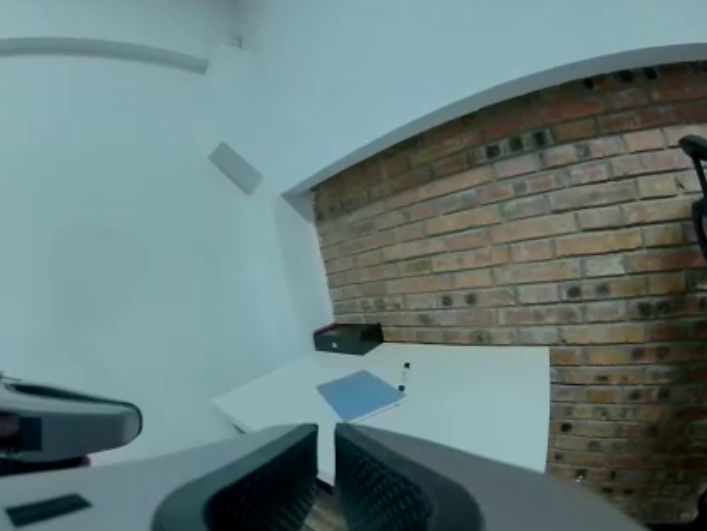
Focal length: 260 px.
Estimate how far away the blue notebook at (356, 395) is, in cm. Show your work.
Real size ≈ 16.0 cm
Edges: (328, 405), (390, 384)
Apparent size = √((390 − 328)² + (405 − 384)²) = 65 px
Distance from the camera = focal length × real size / apparent size = 260 × 16.0 / 65 = 64.0 cm
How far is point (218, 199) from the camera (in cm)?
95.8
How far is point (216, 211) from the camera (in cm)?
95.1
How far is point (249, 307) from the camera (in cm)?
102.3
